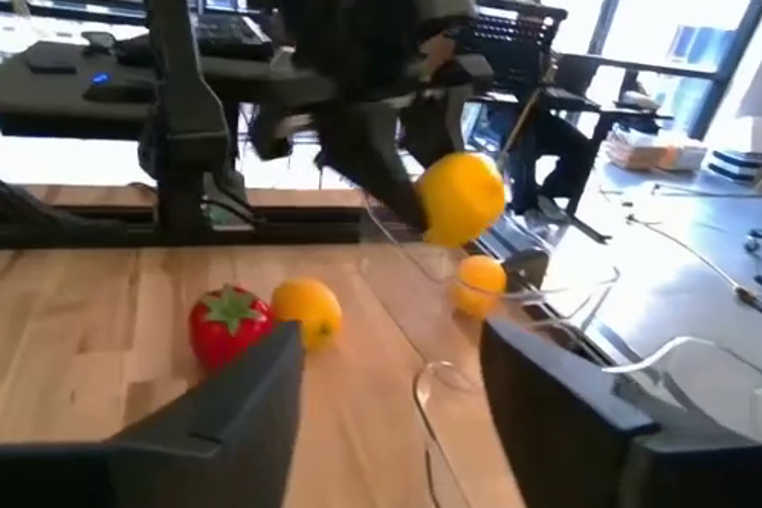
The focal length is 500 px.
If this photo were rotated 180 degrees, which side of the lemon at (461, 183) would the tomato at (231, 318) be on: left or right?
Answer:
right
If the lemon at (461, 183) and the round yellow-orange lemon-shaped fruit at (303, 301) swapped places, would the lemon at (461, 183) end up closer to the camera than it is now?
Answer:
no
Suppose the lemon at (461, 183) is dragged straight away from the round yellow-orange lemon-shaped fruit at (303, 301). Which way does it move in the camera's view, left or right?
Answer:
right
If the tomato at (231, 318) must leave the photo by the nearest side, which way does it travel, left or right?
Answer:
left
Does the lemon at (461, 183) miss out on being the less distant of it and the round yellow-orange lemon-shaped fruit at (303, 301) from the lens?
Answer:
no
